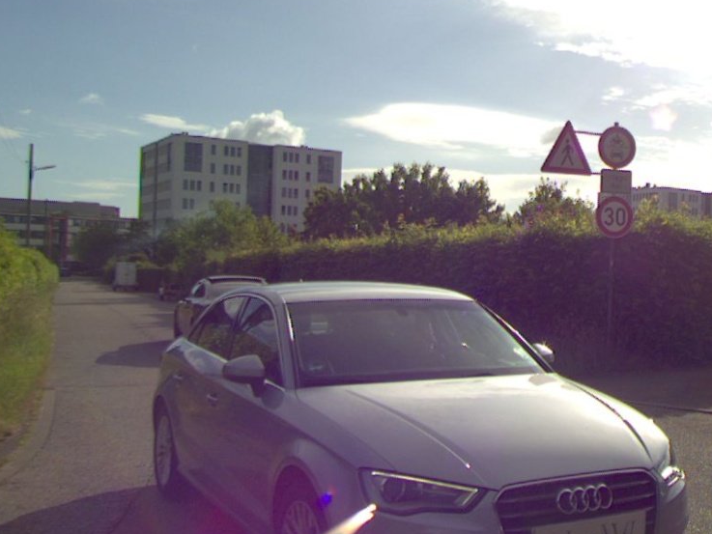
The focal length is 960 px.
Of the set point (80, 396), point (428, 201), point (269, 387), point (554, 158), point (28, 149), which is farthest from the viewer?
point (28, 149)

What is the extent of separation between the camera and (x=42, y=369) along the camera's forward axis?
1429cm

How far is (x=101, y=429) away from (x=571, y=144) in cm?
748

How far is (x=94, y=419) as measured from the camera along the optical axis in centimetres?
982

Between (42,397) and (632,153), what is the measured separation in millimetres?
8335

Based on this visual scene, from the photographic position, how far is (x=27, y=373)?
40.7 ft

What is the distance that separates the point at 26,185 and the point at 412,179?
105 feet

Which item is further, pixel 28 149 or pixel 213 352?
pixel 28 149

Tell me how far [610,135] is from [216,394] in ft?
31.1

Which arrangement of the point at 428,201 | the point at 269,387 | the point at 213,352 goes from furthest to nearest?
the point at 428,201 → the point at 213,352 → the point at 269,387

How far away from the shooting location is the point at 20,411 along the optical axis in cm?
994

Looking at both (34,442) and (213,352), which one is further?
(34,442)

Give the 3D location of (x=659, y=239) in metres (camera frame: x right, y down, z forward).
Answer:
(4.45, -0.39, 13.59)

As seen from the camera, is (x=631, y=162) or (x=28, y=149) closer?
(x=631, y=162)

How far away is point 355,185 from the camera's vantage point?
35065 millimetres

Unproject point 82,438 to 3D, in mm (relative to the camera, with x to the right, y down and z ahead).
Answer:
(-2324, 1437, 8721)

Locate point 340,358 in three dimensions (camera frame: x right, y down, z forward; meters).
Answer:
(-0.08, 0.59, 6.43)

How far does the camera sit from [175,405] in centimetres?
629

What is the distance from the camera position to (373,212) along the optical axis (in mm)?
32023

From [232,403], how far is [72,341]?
56.3ft

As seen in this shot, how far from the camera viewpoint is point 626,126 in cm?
1353

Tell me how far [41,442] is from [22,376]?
11.7 ft

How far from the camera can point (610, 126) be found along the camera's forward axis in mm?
13463
